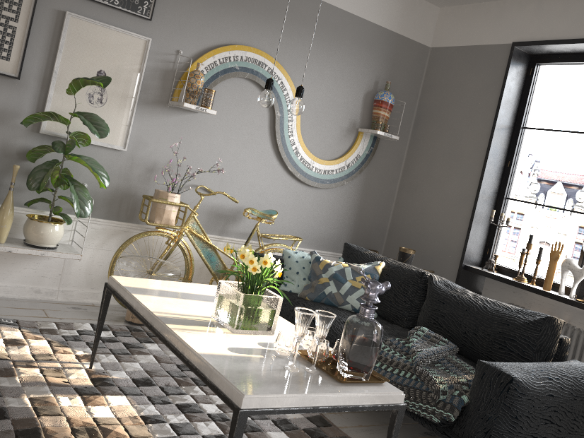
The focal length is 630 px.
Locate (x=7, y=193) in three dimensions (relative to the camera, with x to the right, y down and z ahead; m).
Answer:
(-1.82, -0.16, 4.03)

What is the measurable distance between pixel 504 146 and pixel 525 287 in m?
1.19

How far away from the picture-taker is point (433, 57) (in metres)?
5.67

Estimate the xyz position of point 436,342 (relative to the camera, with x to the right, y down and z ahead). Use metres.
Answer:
(0.78, 0.66, 3.40)

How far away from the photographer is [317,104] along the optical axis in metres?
5.16

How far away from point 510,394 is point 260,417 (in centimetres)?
118

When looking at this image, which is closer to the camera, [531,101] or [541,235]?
[531,101]

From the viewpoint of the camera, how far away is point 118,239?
4.48 meters

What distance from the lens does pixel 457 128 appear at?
5315mm

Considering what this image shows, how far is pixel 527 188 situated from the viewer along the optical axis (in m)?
40.5

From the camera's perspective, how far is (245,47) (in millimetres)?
4674

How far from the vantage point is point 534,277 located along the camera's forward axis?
4.65 metres

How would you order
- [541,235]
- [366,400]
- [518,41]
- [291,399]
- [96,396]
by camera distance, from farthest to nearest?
[541,235] > [518,41] > [96,396] > [366,400] > [291,399]

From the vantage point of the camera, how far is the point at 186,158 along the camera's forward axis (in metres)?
4.44

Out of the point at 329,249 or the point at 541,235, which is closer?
the point at 329,249

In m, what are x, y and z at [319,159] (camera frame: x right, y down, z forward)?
(0.24, -0.50, 5.24)

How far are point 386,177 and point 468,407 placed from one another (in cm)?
310

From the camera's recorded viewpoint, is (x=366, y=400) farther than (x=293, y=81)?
No

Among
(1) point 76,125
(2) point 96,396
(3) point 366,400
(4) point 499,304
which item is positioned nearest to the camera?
(3) point 366,400

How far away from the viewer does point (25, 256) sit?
4.17m

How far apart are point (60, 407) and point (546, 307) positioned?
3.52 metres

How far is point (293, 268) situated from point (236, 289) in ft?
5.09

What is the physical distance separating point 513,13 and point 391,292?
2599 millimetres
